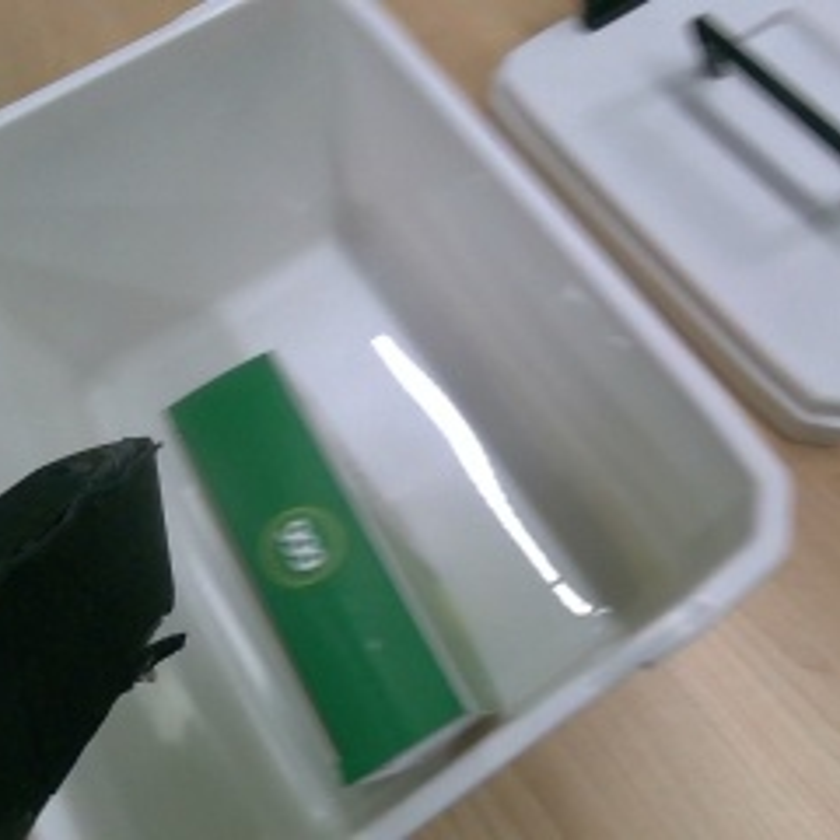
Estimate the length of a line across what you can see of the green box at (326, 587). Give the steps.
Real size: about 14.5 cm
Opposite edges: (220, 375), (408, 750)
Size in the image = sqrt((408 - 220)^2 + (750 - 375)^2) = 419 px
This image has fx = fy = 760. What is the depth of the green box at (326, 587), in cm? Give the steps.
Depth = focal length * real size / size in the image = 760 * 14.5 / 419 = 26.3 cm
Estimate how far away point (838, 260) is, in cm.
30.8
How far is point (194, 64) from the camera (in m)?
0.256
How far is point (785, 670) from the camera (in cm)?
28.0
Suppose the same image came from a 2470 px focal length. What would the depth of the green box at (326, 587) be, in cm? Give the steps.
Depth = focal length * real size / size in the image = 2470 * 14.5 / 419 = 85.5 cm
